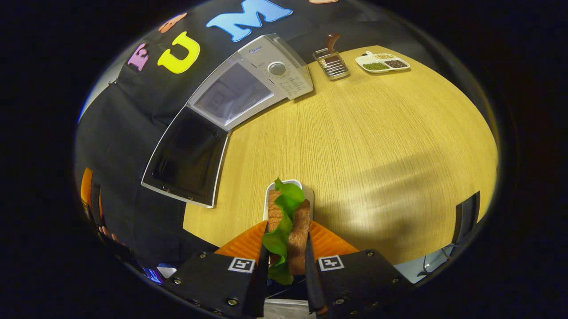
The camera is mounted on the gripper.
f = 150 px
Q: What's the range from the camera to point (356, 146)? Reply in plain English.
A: Maybe 223 mm.
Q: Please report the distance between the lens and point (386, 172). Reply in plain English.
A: Roughly 174 mm.
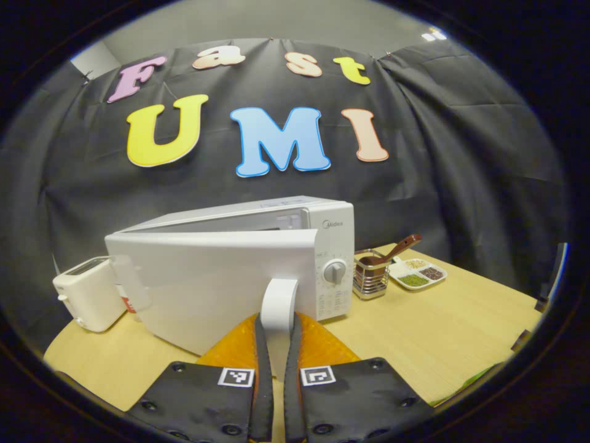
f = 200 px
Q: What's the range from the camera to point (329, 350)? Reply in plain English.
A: Maybe 81 mm.
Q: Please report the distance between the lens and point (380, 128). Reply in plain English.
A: Roughly 811 mm.
